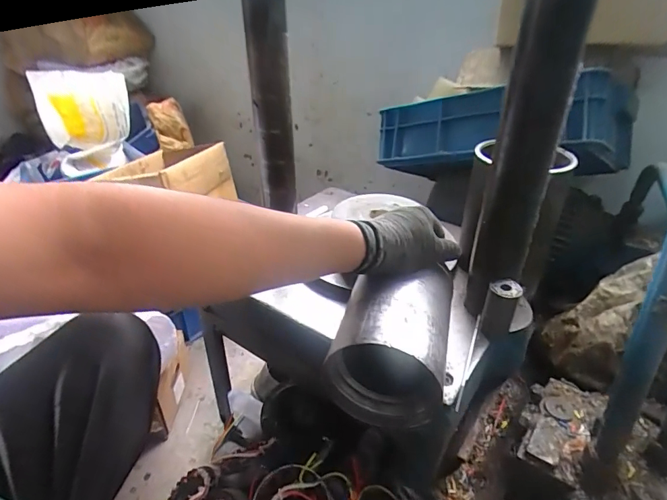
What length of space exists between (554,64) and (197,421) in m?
0.92

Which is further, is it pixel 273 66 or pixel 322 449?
pixel 322 449

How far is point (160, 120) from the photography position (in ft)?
4.59

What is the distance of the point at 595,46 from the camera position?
655mm

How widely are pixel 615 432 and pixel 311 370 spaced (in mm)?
372

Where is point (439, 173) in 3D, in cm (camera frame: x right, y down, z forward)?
(23.1, -16.6, 93.9)

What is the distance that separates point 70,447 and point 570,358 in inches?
26.04

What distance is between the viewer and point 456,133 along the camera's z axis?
85.1 centimetres

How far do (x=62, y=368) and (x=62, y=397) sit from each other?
3.2 cm

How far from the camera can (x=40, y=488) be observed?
457mm

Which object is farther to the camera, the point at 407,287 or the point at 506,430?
the point at 506,430

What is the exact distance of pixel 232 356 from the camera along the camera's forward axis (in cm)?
109.1

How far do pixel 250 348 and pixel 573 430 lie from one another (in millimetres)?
461

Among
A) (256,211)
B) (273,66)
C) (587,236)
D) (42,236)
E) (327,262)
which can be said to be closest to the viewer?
(42,236)

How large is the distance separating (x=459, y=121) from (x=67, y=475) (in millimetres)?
794

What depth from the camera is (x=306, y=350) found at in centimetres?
60.5

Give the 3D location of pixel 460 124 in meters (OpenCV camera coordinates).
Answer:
(0.241, -0.238, 0.820)

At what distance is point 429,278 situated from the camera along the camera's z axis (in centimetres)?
48.2

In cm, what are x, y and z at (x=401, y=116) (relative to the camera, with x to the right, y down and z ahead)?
(13.9, -27.0, 87.8)

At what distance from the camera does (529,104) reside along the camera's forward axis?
454mm

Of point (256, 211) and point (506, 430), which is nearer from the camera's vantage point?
point (256, 211)

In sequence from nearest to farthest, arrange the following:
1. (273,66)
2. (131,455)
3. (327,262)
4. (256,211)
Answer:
1. (256,211)
2. (327,262)
3. (131,455)
4. (273,66)

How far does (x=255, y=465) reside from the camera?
0.72 meters
